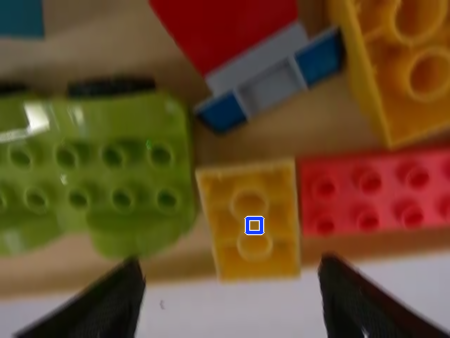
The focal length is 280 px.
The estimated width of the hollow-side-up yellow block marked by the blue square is 1.2 inches.
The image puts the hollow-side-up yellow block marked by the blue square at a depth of 3.9 inches.
